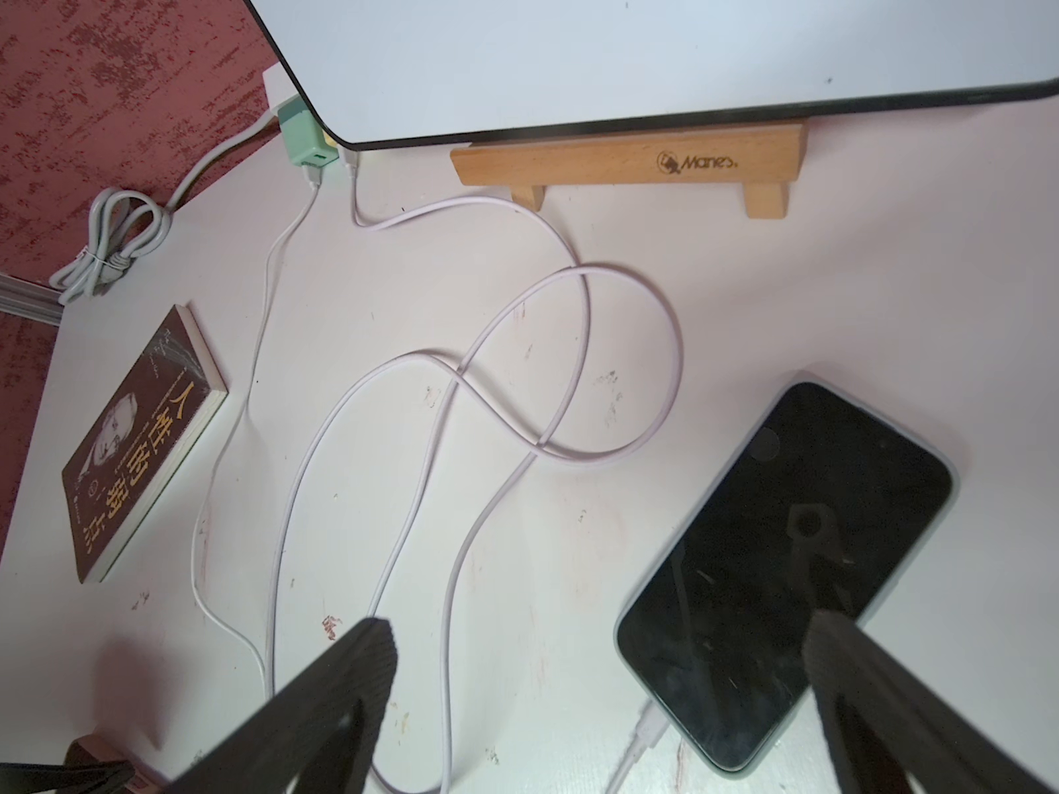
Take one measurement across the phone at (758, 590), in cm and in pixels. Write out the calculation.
Real size: about 14.8 cm
Opposite edges: (667, 713), (884, 421)
Apparent size = sqrt((884 - 667)^2 + (713 - 421)^2) = 364 px
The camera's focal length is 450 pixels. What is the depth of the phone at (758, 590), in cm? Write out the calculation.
Distance from the camera = focal length * real size / apparent size = 450 * 14.8 / 364 = 18.3 cm
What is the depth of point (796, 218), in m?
0.233
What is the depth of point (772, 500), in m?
0.195
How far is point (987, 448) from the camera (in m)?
0.178
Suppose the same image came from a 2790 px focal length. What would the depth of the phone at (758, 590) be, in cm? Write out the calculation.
Distance from the camera = focal length * real size / apparent size = 2790 * 14.8 / 364 = 113.4 cm
